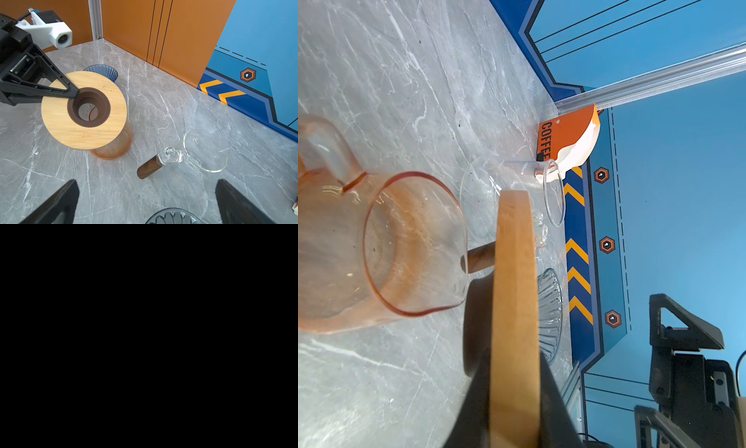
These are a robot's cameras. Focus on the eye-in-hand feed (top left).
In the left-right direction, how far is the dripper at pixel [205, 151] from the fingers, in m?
Should be 0.151 meters to the right.

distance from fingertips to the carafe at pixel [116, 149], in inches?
About 9.5 inches from the carafe at pixel [116, 149].

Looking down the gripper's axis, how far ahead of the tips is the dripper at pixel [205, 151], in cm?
Close to 20.8 centimeters.

